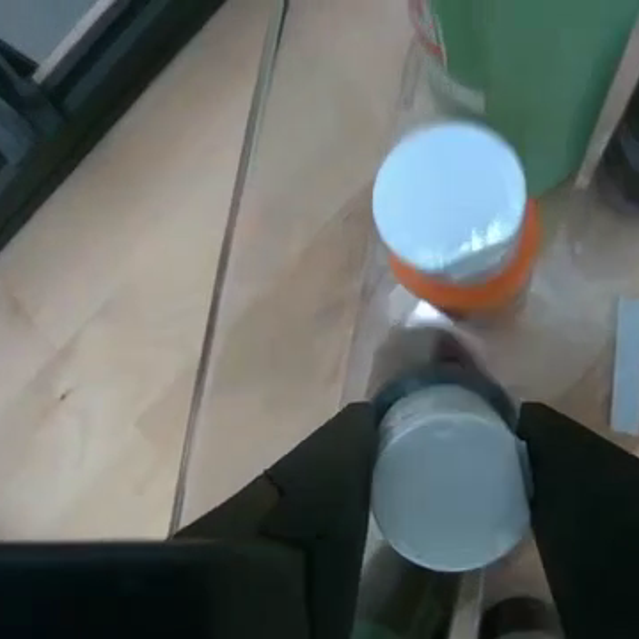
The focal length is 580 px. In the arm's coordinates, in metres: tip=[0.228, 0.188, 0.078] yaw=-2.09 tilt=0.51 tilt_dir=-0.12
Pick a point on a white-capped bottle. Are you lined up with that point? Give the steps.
White-capped bottle: pixel (444, 483)
Where the gripper would land: (457, 425)
Gap right in the image: about 0.001 m
Gap up in the image: about -0.008 m
Image right, in the arm's axes = (cos(yaw), sin(yaw)) = (cos(-2.09), sin(-2.09)) = (-0.496, -0.868)
Image up, in the arm's axes = (-sin(yaw), cos(yaw)) = (0.868, -0.496)
Move = gap right * image right + gap up * image up = 0.001 * (-0.496, -0.868) + (-0.008) * (0.868, -0.496) = (-0.007, 0.003) m
Target = tip + move = (0.228, 0.188) + (-0.007, 0.003) = (0.221, 0.191) m
Distance to move = sqrt((-0.007)^2 + 0.003^2) = 0.008 m
Lined up (within 0.02 m)? 0.008 < 0.02, so yes
